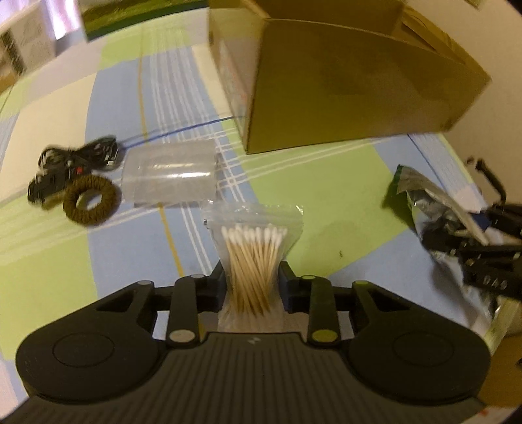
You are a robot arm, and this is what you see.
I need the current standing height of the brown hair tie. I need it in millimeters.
20 millimeters
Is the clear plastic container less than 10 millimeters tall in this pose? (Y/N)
N
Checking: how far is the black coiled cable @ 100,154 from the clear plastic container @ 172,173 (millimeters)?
82 millimeters
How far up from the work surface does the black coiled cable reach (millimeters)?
18 millimeters
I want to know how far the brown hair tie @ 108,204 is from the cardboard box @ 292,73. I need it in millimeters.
170 millimeters
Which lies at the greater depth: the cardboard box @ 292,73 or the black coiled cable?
the black coiled cable
